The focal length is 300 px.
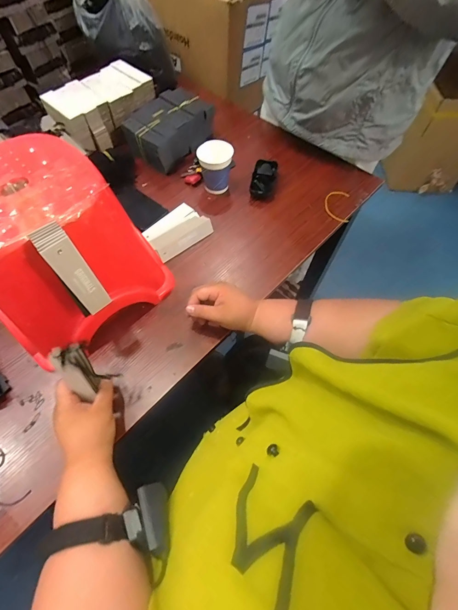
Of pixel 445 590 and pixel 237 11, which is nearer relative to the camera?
pixel 445 590

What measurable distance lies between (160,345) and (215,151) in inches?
16.19

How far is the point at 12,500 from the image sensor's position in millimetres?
399

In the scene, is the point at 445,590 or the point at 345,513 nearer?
the point at 445,590

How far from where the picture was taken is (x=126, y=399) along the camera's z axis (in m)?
0.468

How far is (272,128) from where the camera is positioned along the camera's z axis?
827 millimetres

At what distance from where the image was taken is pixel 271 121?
2.715 feet

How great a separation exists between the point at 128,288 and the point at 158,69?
2.257 ft

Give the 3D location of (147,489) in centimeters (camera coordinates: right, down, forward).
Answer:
(-9.8, 22.4, 36.6)

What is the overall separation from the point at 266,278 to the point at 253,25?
728 millimetres

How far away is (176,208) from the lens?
2.156 feet

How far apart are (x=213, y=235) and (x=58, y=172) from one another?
30.3 centimetres

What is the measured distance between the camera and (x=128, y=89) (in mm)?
697

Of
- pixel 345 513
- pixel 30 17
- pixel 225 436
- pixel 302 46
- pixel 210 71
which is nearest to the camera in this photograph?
pixel 345 513

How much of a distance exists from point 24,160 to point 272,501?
1.636 ft

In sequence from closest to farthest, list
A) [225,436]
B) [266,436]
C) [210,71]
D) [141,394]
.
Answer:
1. [266,436]
2. [225,436]
3. [141,394]
4. [210,71]

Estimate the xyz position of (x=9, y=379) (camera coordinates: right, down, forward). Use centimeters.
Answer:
(-34.7, 11.8, 47.8)

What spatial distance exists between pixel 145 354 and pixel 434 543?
0.424m

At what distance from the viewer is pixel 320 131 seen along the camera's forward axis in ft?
2.282

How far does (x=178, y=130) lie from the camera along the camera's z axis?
668 mm

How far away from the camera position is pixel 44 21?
68.9 centimetres

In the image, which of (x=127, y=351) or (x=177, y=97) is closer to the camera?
(x=127, y=351)

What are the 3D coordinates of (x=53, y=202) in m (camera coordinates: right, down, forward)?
(-0.209, -0.122, 0.361)
